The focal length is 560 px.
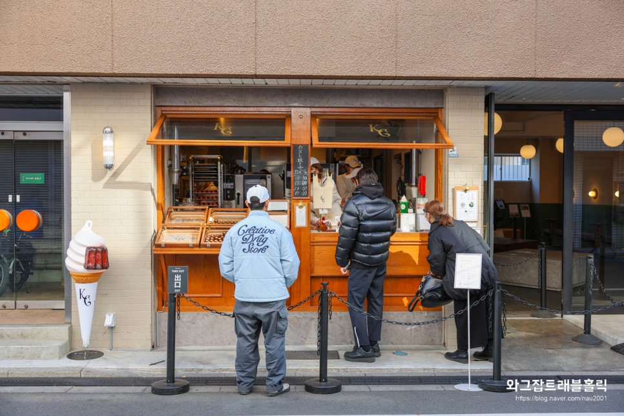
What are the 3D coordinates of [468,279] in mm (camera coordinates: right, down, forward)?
(1734, 790, 6160)

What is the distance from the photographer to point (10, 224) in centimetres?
824

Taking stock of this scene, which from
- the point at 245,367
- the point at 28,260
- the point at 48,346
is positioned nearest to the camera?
the point at 245,367

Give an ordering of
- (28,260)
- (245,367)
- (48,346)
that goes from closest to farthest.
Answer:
(245,367) < (48,346) < (28,260)

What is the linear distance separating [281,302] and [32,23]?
464cm

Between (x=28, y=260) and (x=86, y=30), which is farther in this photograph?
(x=28, y=260)

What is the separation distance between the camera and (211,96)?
24.6ft

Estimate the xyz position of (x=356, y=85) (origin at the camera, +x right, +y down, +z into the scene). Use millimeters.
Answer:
(590, -1632, 7418)

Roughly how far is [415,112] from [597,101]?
3244 mm

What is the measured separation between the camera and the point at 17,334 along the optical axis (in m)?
7.19

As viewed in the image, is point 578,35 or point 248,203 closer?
point 248,203

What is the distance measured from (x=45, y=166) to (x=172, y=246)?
264 cm

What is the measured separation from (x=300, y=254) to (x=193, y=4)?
3.46 meters

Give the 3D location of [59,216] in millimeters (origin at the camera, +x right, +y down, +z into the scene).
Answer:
(-3788, 131, 8336)

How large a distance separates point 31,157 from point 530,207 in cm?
1330

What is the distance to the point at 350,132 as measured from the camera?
7680mm

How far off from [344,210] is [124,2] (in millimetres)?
3713

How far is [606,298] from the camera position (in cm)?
904

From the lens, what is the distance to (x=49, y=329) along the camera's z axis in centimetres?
715

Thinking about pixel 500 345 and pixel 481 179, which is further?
pixel 481 179

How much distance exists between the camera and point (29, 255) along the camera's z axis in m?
8.34

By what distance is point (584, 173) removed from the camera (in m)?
9.03

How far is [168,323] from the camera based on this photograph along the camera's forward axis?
585cm
